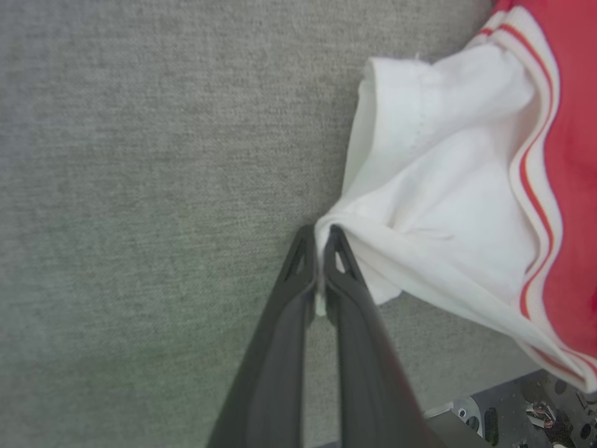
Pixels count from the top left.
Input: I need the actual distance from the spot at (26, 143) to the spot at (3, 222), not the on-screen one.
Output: 2.3 centimetres
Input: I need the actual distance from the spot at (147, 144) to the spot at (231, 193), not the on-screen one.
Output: 2.8 centimetres
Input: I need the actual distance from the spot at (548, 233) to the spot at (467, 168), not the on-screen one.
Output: 5.1 centimetres
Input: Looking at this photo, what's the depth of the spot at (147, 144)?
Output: 8.9 centimetres
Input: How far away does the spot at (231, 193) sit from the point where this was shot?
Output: 9.6 centimetres
